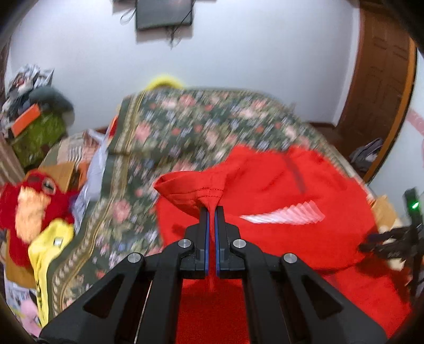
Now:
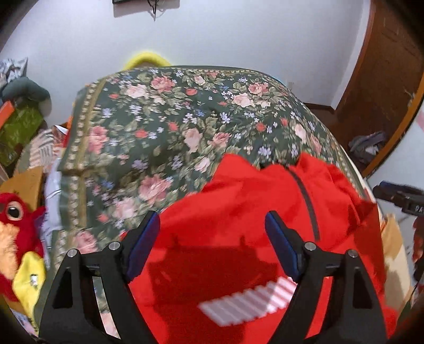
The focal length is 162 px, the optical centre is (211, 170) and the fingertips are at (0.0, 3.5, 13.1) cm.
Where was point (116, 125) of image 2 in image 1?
[157, 124]
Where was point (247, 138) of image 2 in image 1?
[251, 136]
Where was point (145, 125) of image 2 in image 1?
[178, 126]
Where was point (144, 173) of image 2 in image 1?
[177, 158]
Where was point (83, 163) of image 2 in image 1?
[130, 148]
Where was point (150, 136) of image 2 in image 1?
[182, 133]
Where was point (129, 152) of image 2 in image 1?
[167, 143]
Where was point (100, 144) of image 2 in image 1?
[144, 136]
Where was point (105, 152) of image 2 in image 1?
[148, 142]
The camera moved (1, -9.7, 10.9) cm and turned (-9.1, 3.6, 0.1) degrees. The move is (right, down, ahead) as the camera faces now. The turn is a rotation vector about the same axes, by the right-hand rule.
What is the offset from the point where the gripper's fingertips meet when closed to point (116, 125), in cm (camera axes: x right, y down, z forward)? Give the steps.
Same point in image 1: (157, 124)
Lens distortion: too large to triangulate
Depth ≈ 25.5 cm
Right of the camera ≈ -17.6 cm
Down from the camera ≈ -8.4 cm
From the fingertips = (right, down, depth) - fingertips = (-17.6, -8.4, 25.5) - (0.0, 3.5, 13.1) = (-17.6, -11.9, 12.4) cm
Between the fingers? no
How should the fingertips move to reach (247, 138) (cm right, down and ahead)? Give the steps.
Same point in image 1: (251, 136)
Lens distortion: small
Corrected for the turn = (251, 136) rotated by (9.1, -3.6, -0.1) degrees = (242, 109)
Shift in y = 109 - 138 = -29 px
Pixels from centre = 109 - 170 = -61 px
Depth = (focal length * move down - pixels from centre * move ahead) / shift = (162 * (-9.7) - (-61) * 10.9) / (-29) = (-1571.4 - (-664.9)) / (-29) = -906.5 / (-29) = 31.3 cm
Right of the camera ≈ 7.2 cm
Down from the camera ≈ -6.3 cm
From the fingertips = (right, down, depth) - fingertips = (7.2, -6.3, 31.3) - (0.0, 3.5, 13.1) = (7.2, -9.8, 18.2) cm
Between the fingers? no
